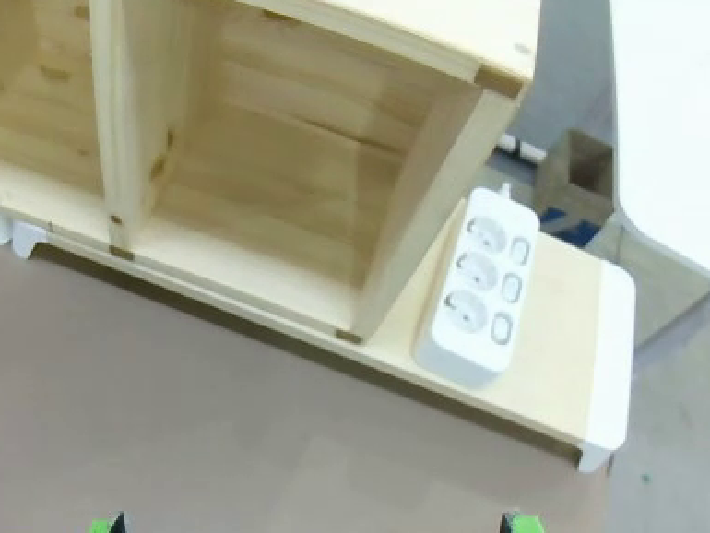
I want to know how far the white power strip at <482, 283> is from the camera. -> About 542 millimetres.
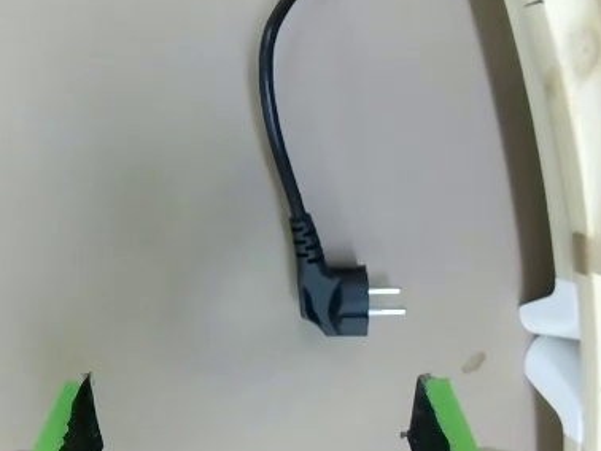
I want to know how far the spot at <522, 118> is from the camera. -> About 315 millimetres.
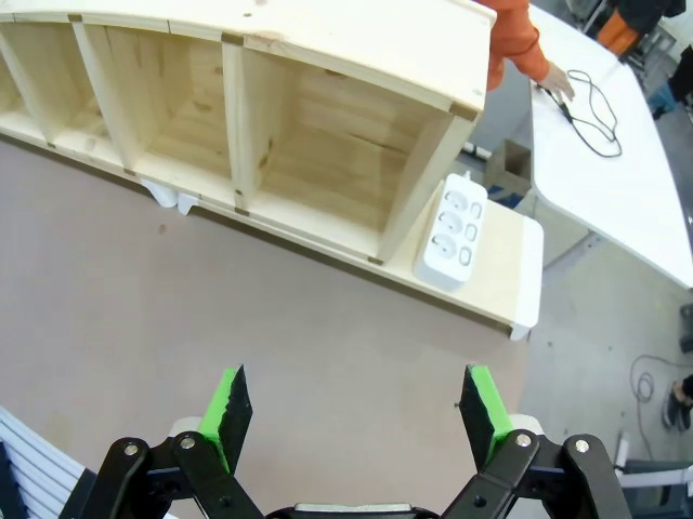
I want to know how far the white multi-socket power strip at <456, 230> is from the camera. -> About 529 millimetres.
